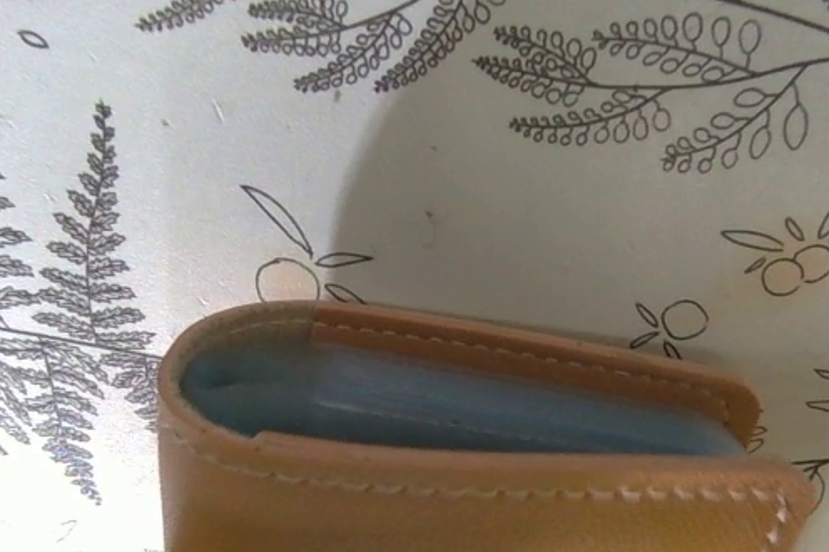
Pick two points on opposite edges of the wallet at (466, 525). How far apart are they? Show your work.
Physical span ≈ 6.8 cm
Endpoints: (164, 525), (801, 525)
Span in pixels = 801 − 164 = 637 px
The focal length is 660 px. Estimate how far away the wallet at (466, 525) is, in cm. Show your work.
Distance = focal length × physical span ÷ span in pixels = 660 × 6.8 ÷ 637 = 7.0 cm
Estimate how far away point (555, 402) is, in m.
0.081
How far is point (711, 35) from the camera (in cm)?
7.1
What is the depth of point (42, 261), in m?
0.088
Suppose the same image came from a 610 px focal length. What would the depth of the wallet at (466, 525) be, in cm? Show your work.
Distance = focal length × physical span ÷ span in pixels = 610 × 6.8 ÷ 637 = 6.5 cm
